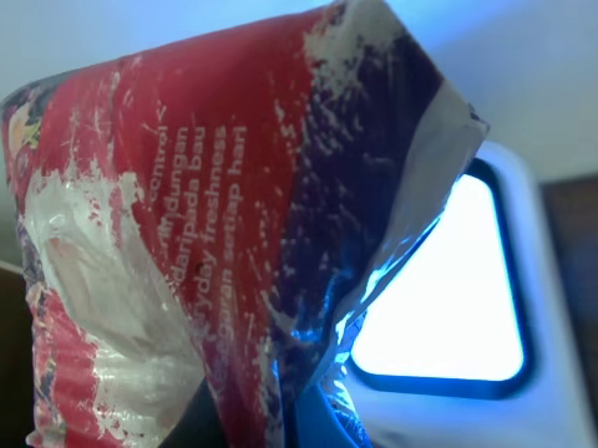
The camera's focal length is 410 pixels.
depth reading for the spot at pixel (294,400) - 6.8 cm
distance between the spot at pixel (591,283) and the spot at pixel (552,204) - 4.5 cm
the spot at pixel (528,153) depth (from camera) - 22.0 cm
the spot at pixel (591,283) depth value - 19.6 cm
